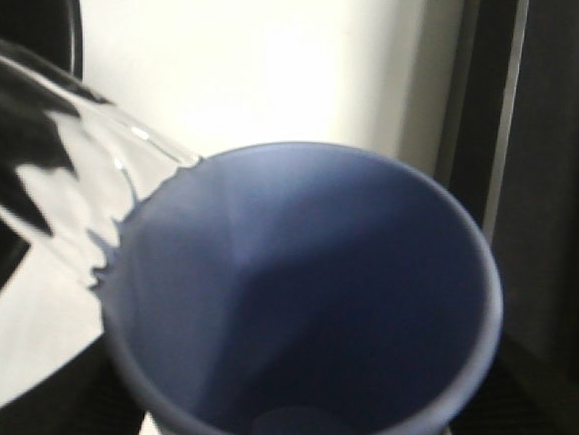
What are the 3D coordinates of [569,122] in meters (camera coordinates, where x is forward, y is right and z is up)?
(0.302, 0.176, 0.059)

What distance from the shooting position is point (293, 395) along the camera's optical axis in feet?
0.530

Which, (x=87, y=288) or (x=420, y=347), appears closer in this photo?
(x=420, y=347)

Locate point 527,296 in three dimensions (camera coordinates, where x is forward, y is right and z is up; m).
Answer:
(0.296, 0.145, -0.048)

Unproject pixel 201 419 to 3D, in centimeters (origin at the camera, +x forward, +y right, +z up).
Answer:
(12.9, -2.3, -5.2)

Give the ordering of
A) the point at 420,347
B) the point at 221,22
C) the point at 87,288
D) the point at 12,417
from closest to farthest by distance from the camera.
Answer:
the point at 12,417, the point at 420,347, the point at 87,288, the point at 221,22

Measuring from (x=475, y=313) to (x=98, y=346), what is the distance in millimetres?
71

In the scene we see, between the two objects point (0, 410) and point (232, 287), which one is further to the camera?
point (232, 287)

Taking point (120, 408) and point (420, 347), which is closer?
point (120, 408)

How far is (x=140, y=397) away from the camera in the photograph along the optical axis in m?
0.075

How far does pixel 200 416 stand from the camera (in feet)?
0.423

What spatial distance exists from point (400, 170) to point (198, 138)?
27.2 cm

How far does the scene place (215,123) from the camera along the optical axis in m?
0.361

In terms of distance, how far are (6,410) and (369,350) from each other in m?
0.090

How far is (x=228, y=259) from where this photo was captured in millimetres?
125

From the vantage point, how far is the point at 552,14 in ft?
0.999

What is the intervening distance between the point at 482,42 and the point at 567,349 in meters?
0.195

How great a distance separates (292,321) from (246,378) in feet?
0.076

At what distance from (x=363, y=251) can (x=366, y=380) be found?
0.134 ft

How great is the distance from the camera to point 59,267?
35.6 centimetres

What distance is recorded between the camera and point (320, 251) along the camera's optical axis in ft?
0.430

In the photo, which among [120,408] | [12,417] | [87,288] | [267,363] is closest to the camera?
[12,417]

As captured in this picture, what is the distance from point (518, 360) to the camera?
8.7 centimetres
